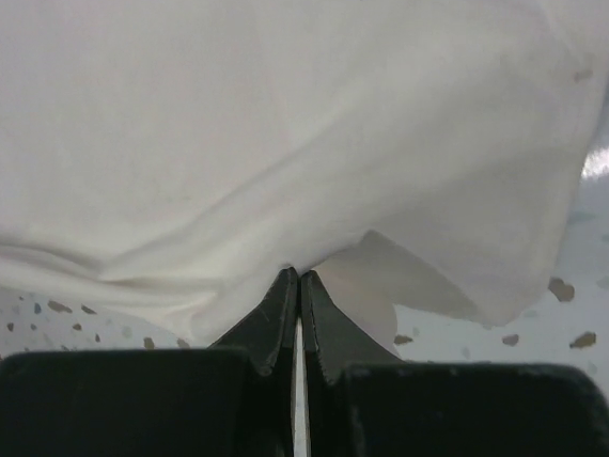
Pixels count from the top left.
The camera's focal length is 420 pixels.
pixel (216, 297) depth (inches): 11.1
range pixel (8, 294) to pixel (525, 219) (inches): 18.8
depth order pixel (8, 294) vs pixel (563, 103) - farther: pixel (8, 294)
camera-to-pixel (525, 219) distance (inches): 8.9
farther item, pixel (285, 208) vs pixel (544, 233): pixel (285, 208)
estimated depth of pixel (188, 17) (inches): 10.0
straight-line distance pixel (188, 17) to pixel (285, 208) (inches): 5.2
